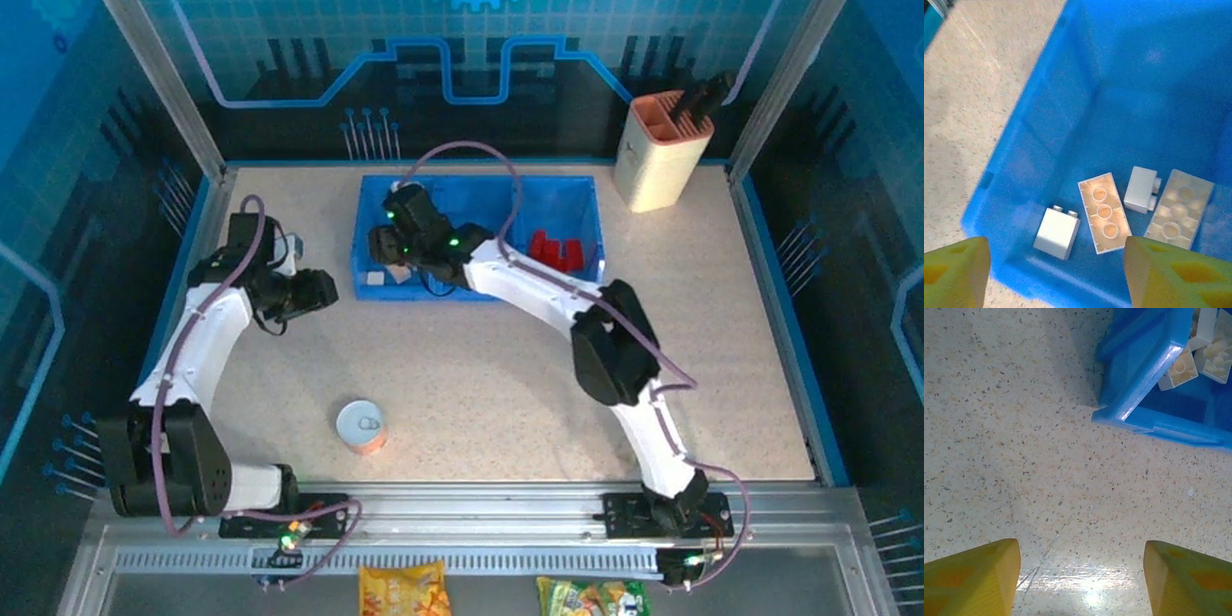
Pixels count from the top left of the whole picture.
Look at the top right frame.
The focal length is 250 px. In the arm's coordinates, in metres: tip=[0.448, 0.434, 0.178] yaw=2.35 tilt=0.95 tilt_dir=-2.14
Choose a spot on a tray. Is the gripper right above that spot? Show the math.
Tray: pixel (1039, 148)
Where the gripper would land: (1108, 266)
Gap right in the picture ~ -0.037 m
Gap up in the picture ~ 0.085 m
Picture right, in the arm's axes = (cos(yaw), sin(yaw)) = (cos(2.35), sin(2.35)) = (-0.703, 0.711)
Picture up, in the arm's axes = (-sin(yaw), cos(yaw)) = (-0.711, -0.703)
Move = gap right * picture right + gap up * picture up = -0.037 * (-0.703, 0.711) + 0.085 * (-0.711, -0.703) = (-0.034, -0.086) m
Goal = tip + move = (0.448, 0.434) + (-0.034, -0.086) = (0.414, 0.348) m
Length of the move = sqrt((-0.034)**2 + (-0.086)**2) = 0.092 m
Lined up (within 0.02 m)? 0.092 >= 0.02, so no
